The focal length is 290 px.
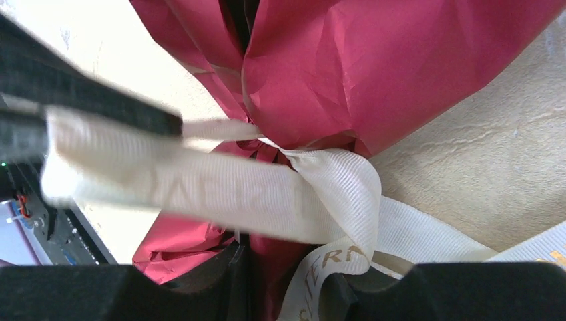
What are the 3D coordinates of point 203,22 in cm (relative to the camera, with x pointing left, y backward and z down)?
(2.6, -8.9, -4.4)

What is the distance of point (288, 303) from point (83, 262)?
14.53 inches

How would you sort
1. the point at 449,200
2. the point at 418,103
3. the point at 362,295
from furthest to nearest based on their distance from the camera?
the point at 449,200, the point at 418,103, the point at 362,295

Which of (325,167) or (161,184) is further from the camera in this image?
(325,167)

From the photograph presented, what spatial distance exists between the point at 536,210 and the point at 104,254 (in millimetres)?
390

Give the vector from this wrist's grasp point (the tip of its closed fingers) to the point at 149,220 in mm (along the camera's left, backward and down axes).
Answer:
(117, -103, 13)

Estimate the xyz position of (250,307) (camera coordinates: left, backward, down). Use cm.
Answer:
(1.5, -11.7, 5.8)

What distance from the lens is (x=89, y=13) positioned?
217 mm

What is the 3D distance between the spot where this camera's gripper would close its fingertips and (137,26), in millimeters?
166

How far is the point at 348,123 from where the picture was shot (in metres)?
0.08

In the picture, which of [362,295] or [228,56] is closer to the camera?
[362,295]

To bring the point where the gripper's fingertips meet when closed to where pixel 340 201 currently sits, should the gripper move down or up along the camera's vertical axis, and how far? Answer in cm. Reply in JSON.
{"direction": "up", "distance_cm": 2.4}

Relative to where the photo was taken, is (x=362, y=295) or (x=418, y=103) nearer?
(x=362, y=295)

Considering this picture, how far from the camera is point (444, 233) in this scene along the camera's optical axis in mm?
117

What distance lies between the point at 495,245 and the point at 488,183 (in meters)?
0.03

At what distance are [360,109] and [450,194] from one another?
0.06 m

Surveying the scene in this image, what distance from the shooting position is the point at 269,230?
8.7 cm

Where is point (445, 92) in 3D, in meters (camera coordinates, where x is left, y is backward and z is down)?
(-0.045, -0.082, -0.020)

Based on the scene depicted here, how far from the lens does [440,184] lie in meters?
0.12

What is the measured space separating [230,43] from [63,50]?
0.25 metres

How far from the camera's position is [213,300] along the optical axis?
66mm

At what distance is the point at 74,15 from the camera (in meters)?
0.23

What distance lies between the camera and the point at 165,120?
6.4 cm

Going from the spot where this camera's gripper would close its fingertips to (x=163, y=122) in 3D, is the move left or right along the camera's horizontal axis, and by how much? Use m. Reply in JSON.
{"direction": "left", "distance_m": 0.025}

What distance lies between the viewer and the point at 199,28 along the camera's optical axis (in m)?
0.09

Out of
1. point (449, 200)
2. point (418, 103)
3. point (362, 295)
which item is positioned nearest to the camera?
point (362, 295)

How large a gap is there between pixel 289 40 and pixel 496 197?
0.09m
